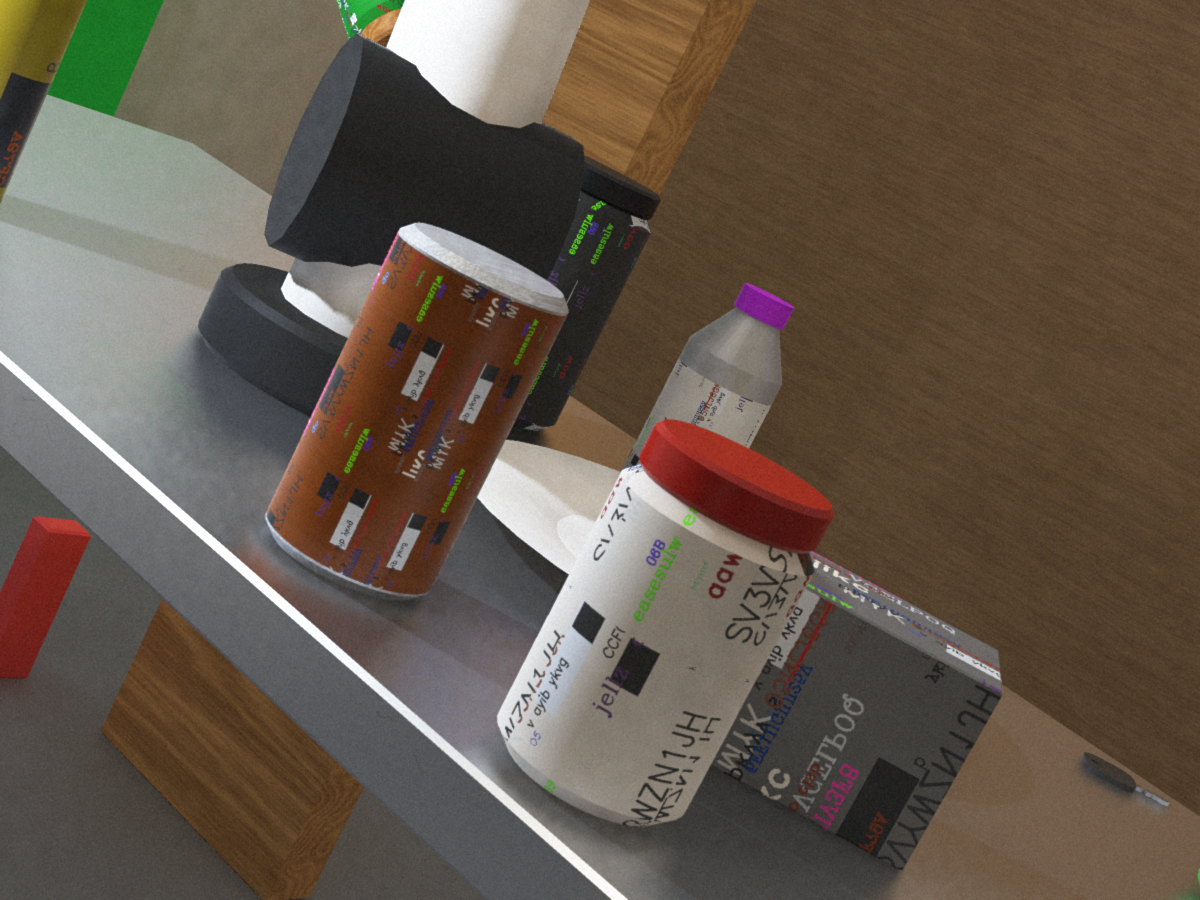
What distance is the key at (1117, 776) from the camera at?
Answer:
35.9 inches.
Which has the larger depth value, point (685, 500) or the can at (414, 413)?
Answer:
The can at (414, 413).
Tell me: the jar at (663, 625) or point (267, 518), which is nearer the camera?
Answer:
The jar at (663, 625).
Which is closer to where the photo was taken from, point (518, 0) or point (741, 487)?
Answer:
Point (741, 487).
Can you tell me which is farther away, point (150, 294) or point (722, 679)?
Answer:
Point (150, 294).
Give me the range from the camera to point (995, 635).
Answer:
159.3 inches.
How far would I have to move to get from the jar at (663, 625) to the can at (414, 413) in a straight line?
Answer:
5.3 inches.
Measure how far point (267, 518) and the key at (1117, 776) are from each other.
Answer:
18.6 inches.
